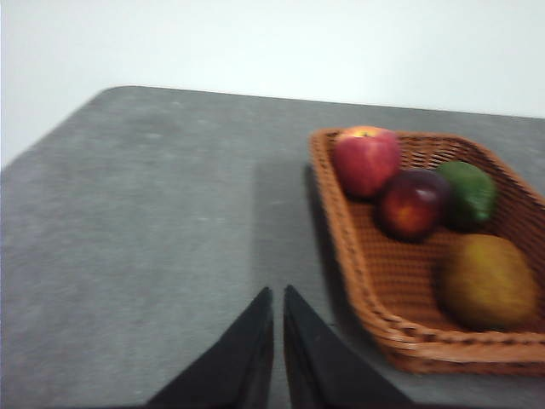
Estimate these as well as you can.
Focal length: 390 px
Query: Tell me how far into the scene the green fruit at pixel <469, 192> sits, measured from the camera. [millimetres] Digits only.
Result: 352
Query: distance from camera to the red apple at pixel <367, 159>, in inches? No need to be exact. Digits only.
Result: 15
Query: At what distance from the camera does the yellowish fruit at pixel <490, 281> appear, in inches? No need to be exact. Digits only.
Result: 10
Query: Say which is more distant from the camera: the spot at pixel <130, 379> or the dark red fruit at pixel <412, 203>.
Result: dark red fruit at pixel <412, 203>
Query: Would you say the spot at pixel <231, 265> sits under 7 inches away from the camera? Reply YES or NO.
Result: NO
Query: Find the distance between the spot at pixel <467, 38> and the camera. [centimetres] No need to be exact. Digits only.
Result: 68
